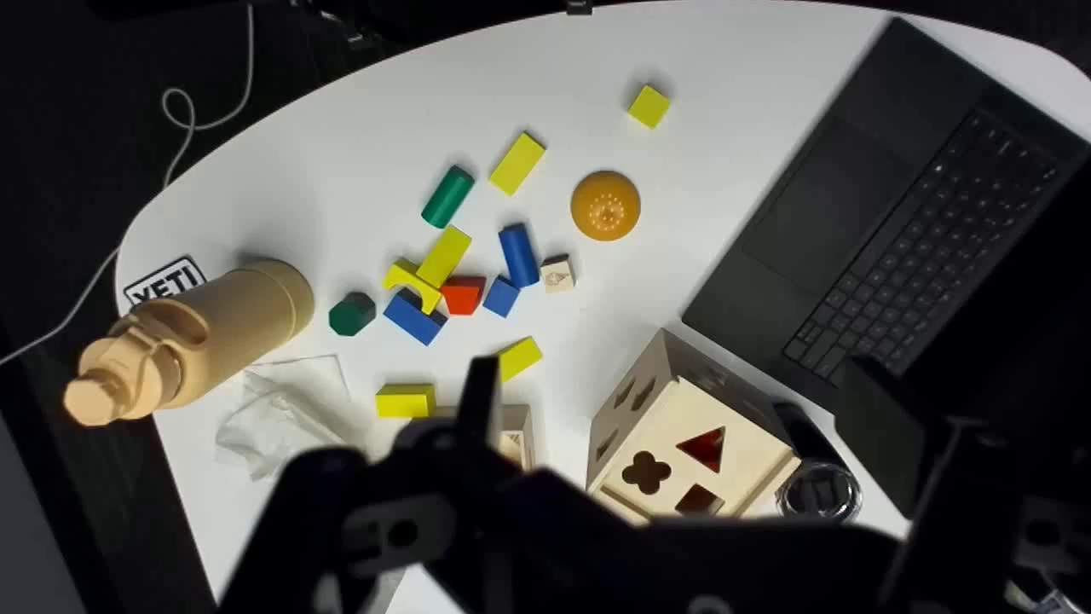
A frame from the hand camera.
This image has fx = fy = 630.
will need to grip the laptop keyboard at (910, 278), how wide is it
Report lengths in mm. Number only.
97
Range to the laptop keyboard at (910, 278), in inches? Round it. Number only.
25
